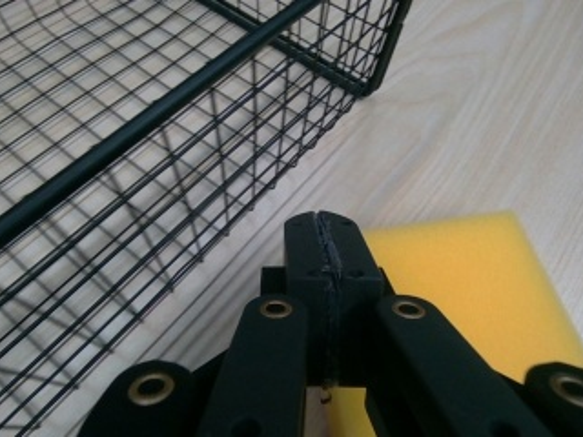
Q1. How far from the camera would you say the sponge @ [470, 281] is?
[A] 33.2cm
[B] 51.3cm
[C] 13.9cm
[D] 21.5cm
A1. C

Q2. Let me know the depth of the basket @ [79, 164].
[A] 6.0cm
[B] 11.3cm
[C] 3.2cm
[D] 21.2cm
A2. A

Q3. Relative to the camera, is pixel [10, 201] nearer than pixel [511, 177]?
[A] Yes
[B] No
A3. A

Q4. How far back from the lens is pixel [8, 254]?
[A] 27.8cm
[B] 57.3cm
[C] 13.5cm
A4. C

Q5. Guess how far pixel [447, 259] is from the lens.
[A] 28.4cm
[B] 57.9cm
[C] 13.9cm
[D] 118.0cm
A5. C

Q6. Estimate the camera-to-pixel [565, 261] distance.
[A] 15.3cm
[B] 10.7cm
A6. A

